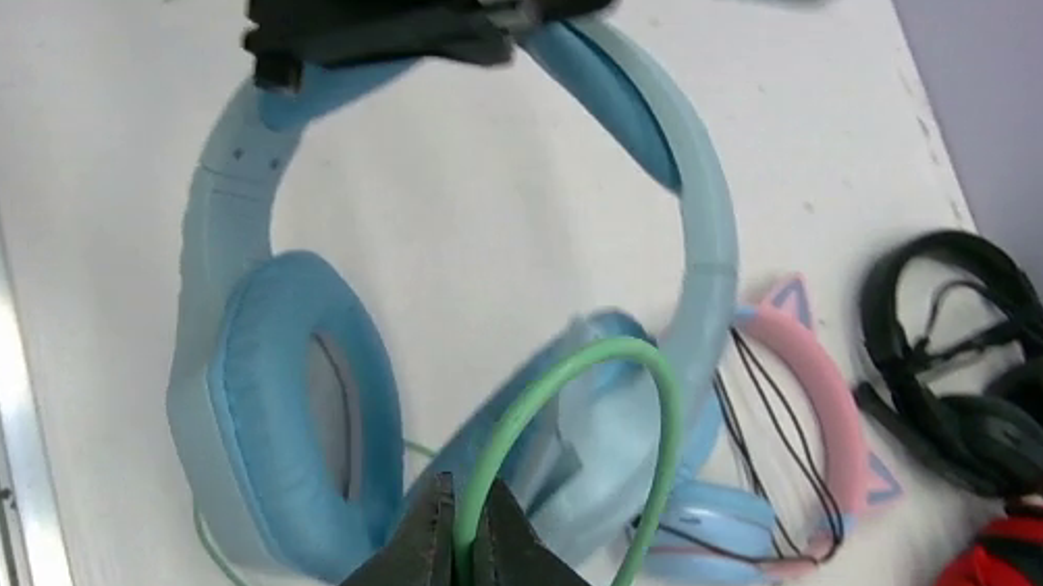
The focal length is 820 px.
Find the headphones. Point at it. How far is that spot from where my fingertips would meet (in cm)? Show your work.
Where the fingertips would meet: pixel (458, 481), depth ~ 14.9 cm
Headphones: pixel (1006, 441), depth ~ 53.8 cm
Forward = object depth - fingertip depth = 53.8 - 14.9 = 38.9 cm
Right of the fingertips ~ 35.9 cm
Down from the fingertips ~ 3.6 cm
Total distance = sqrt(forward**2 + right**2 + down**2) = sqrt(38.9**2 + 35.9**2 + 3.6**2) = 53.1 cm
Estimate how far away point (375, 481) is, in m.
0.291
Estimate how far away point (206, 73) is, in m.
0.492
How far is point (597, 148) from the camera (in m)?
0.565
